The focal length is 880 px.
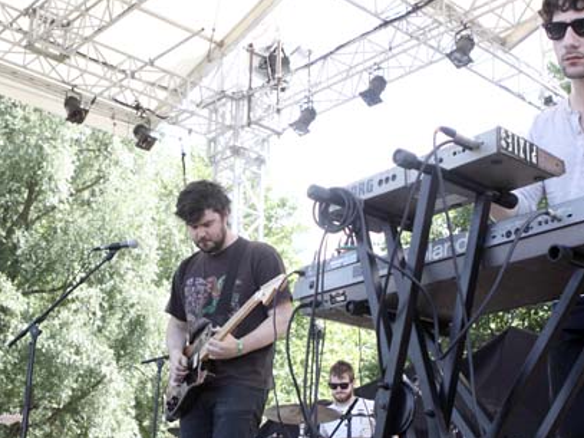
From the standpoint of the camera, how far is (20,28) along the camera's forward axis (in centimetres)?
1119

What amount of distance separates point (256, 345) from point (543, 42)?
966 cm

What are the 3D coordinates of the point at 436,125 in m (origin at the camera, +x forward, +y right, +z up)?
(2.22, 0.36, 0.23)

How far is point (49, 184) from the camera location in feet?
51.6

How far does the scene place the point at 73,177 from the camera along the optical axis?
16.6 metres

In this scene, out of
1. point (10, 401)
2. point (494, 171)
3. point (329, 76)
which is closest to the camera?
point (494, 171)

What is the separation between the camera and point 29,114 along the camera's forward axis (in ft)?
52.4

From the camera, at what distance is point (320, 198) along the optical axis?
94.7 inches

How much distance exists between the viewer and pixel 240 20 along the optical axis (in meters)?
12.3

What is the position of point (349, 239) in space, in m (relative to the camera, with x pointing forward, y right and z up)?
(2.51, 0.16, -0.06)

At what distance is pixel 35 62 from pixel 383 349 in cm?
1129

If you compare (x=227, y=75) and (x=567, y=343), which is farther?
(x=227, y=75)

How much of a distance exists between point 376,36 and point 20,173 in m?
7.18

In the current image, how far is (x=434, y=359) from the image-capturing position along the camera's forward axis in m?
2.37

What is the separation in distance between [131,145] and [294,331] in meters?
5.74

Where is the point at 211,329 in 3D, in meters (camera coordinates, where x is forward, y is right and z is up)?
(4.02, -0.37, -0.51)

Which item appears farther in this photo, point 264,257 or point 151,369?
point 151,369

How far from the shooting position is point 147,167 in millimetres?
17220

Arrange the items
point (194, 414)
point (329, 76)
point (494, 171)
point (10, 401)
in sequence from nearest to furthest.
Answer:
point (494, 171), point (194, 414), point (329, 76), point (10, 401)

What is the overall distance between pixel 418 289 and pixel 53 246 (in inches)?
557

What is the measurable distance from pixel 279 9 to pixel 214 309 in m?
9.18

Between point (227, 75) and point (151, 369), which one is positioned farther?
point (151, 369)

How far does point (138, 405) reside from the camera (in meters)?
17.3
